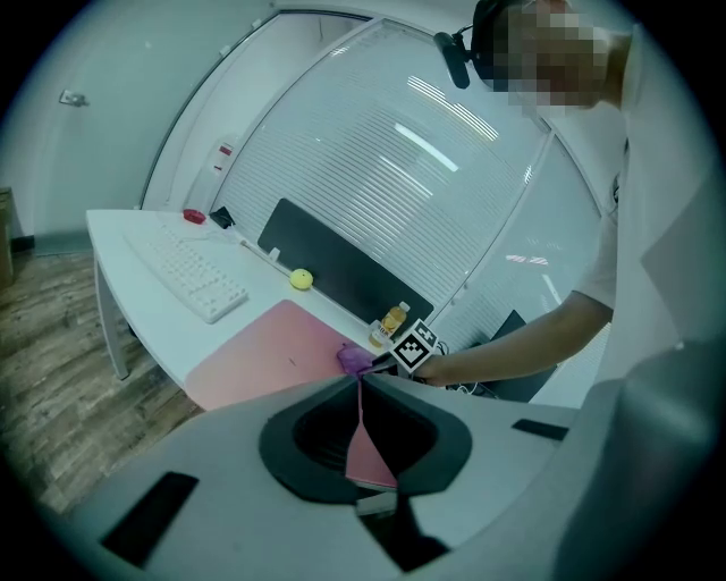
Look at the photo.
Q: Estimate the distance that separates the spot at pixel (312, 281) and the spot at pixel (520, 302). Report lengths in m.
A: 1.037 meters
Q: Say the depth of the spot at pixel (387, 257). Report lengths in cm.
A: 69.8 centimeters
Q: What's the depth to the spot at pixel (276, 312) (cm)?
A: 43.7 centimeters
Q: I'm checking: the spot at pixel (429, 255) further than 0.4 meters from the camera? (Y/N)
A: Y
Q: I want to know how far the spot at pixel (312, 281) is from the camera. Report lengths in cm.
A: 66.0 centimeters
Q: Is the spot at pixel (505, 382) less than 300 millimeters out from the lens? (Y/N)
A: N
